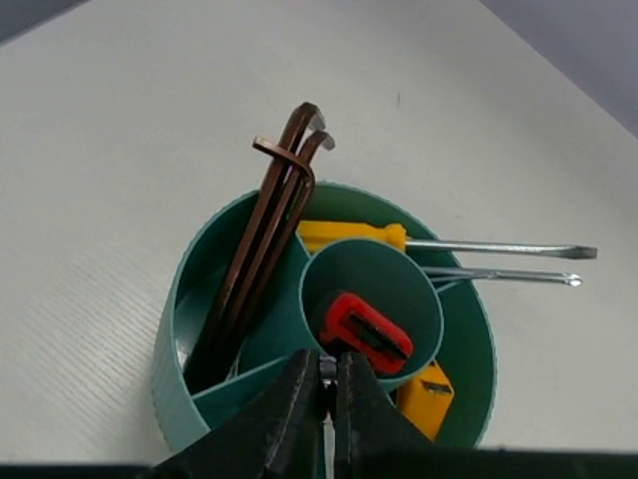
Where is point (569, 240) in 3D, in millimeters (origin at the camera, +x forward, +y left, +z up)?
(465, -200, 0)

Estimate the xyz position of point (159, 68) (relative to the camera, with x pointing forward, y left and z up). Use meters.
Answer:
(0.402, 0.103, 0.110)

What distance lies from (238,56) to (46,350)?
24.5cm

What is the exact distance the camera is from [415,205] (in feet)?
1.385

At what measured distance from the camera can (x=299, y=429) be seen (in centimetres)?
9.6

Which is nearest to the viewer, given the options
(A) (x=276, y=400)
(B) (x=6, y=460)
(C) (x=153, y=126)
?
(A) (x=276, y=400)

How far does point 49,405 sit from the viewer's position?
0.274 metres

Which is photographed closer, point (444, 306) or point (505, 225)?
point (444, 306)

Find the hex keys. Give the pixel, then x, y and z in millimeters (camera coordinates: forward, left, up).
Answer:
[267, 235], at (253, 21, 1)

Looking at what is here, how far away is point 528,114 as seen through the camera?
0.528m

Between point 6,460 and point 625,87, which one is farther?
point 625,87

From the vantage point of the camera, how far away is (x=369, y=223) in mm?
300

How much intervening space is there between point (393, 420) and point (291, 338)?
5.49 inches

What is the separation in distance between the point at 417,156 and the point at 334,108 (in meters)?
0.071

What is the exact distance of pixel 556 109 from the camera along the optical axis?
1.803 feet

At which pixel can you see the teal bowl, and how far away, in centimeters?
(473, 322), 28.4 centimeters

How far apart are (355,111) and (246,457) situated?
1.281ft

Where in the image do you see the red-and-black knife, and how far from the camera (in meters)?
[367,331], 0.226 meters

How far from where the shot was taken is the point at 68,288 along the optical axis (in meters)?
0.305

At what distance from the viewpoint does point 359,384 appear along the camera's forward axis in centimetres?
11.5
